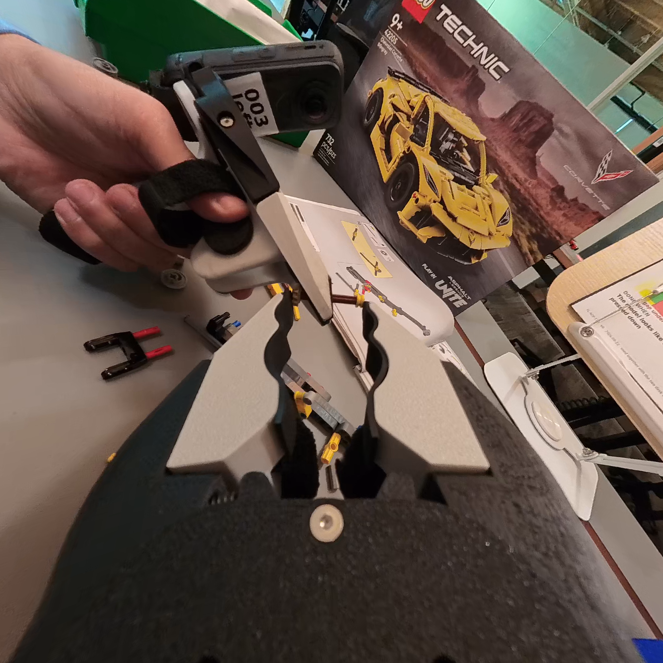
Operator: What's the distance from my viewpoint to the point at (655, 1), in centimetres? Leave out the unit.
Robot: 267.0
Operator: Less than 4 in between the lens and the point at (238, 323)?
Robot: no
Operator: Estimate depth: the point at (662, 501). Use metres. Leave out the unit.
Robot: 1.820
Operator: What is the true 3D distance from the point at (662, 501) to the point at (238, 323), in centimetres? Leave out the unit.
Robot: 296.7
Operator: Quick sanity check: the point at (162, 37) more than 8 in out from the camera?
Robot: yes
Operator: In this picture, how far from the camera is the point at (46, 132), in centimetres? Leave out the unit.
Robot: 13.6
